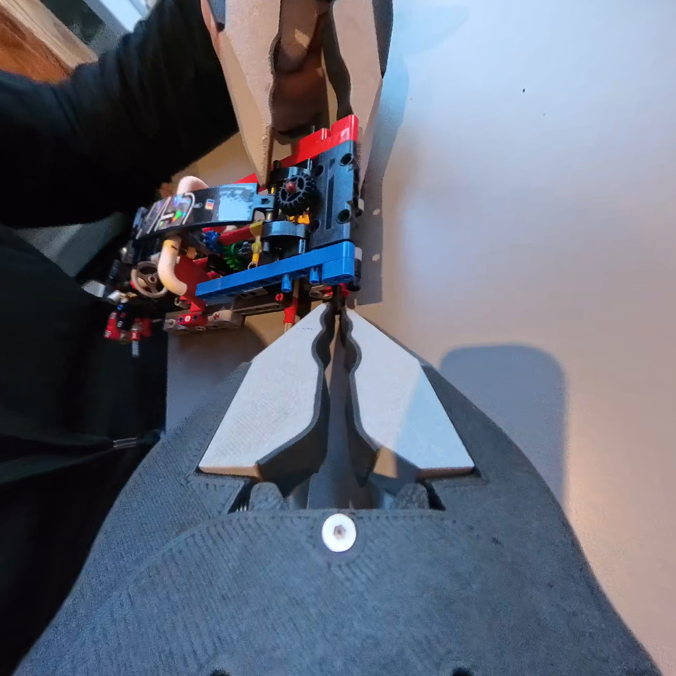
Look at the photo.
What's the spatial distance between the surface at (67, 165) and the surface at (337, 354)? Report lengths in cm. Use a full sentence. The direct distance between the surface at (67, 165) and the surface at (337, 354) works out to 34.7 centimetres.
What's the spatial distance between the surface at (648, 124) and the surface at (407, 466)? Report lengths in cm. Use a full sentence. The direct distance between the surface at (648, 124) and the surface at (407, 466) works out to 18.3 centimetres.
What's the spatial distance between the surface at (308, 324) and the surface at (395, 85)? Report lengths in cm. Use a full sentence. The direct distance between the surface at (308, 324) and the surface at (395, 85) works out to 20.5 centimetres.
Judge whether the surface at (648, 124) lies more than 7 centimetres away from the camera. Yes.
